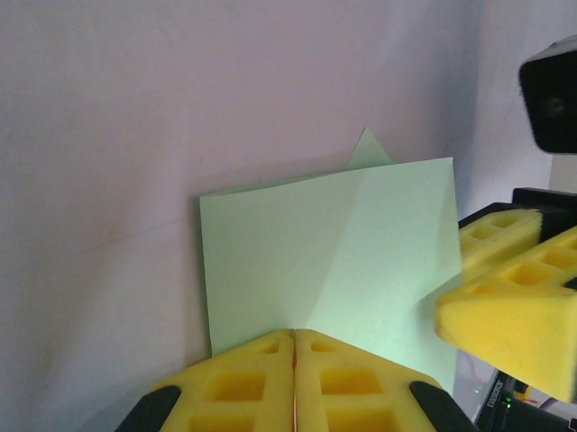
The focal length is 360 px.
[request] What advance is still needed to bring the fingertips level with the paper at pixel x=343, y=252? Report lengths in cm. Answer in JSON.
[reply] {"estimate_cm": 2.1}
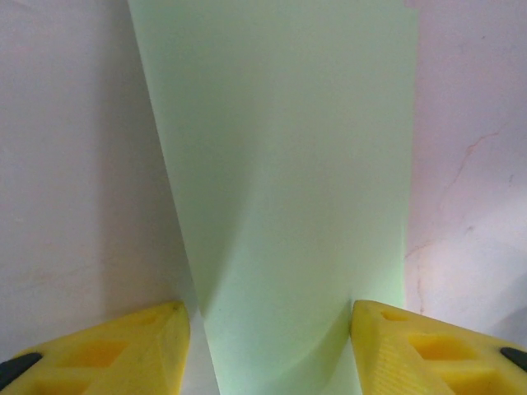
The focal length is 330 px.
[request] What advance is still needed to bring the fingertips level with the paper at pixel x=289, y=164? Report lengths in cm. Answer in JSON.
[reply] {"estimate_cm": 2.3}
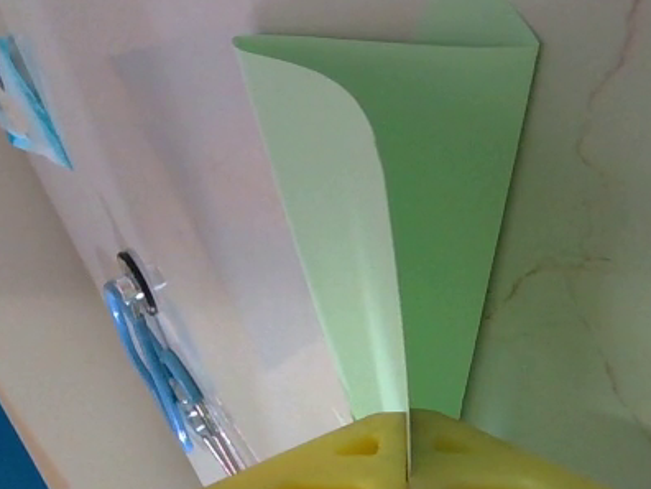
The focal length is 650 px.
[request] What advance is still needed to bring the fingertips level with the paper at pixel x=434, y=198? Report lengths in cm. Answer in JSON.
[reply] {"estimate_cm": 1.6}
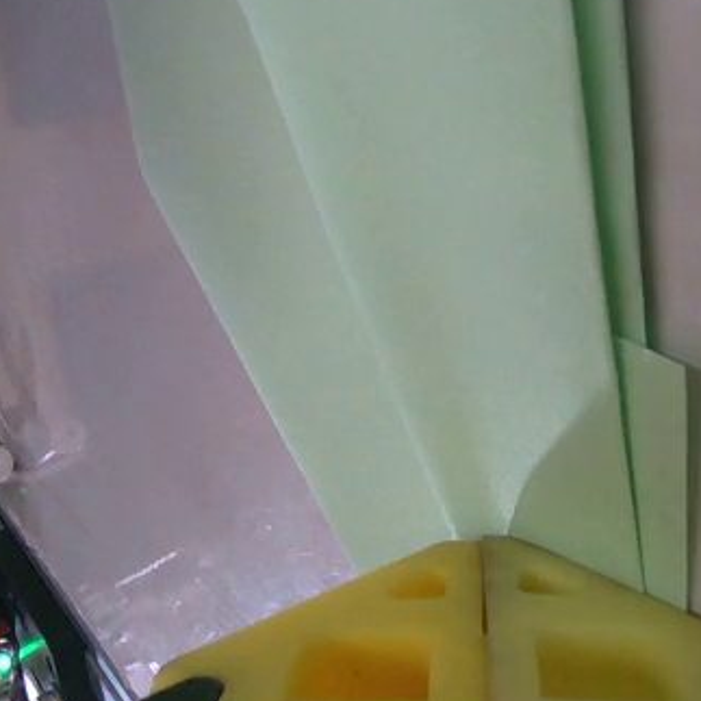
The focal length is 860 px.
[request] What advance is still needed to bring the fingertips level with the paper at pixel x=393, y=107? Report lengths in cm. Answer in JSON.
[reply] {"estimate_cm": 1.2}
